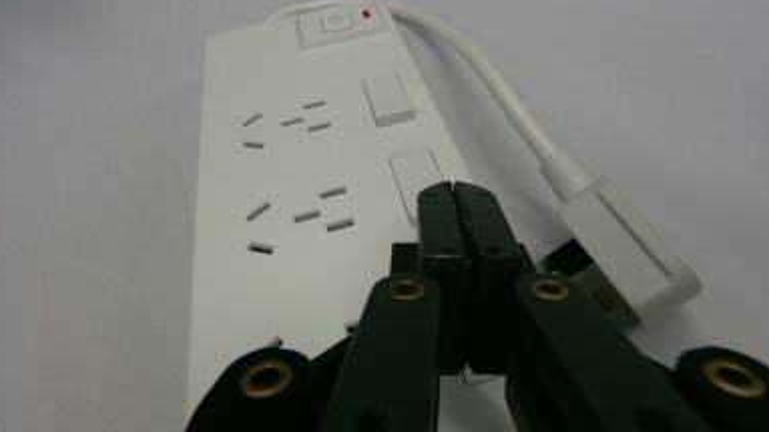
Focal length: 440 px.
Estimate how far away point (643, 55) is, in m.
0.204
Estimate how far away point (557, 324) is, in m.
0.063
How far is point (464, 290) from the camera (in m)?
0.077
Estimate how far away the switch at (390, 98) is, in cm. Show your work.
Actual size ≈ 1.3 cm
Edge pixels: (370, 105), (404, 94)
Apparent size = √((404 - 370)² + (105 - 94)²) = 36 px
Distance = focal length × actual size / apparent size = 440 × 1.3 / 36 = 15.9 cm
